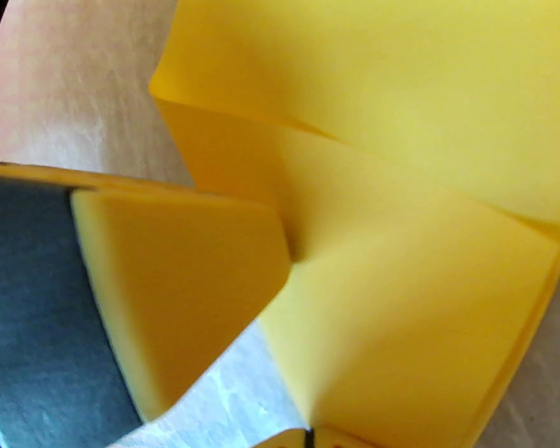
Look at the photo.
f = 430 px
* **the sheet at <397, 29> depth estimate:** 5.9 cm.
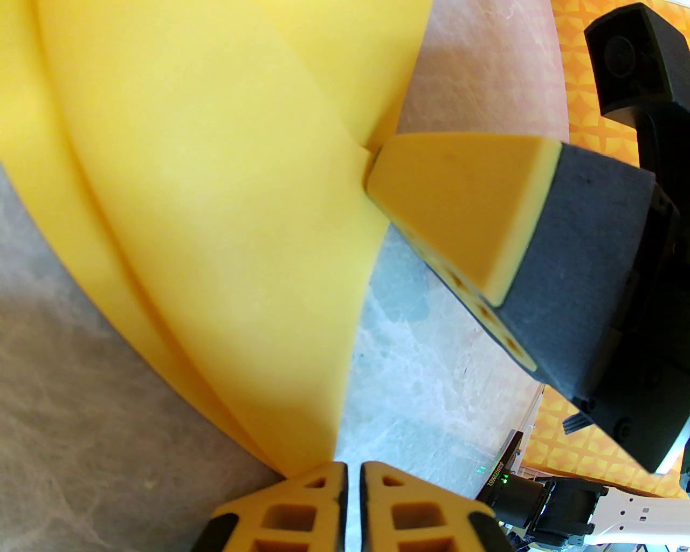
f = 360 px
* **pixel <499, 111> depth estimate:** 15.3 cm.
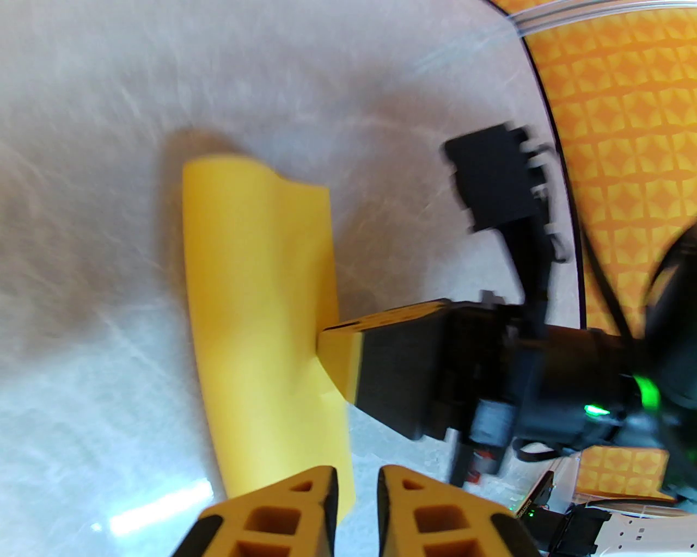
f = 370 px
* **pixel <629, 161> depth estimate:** 42.2 cm.
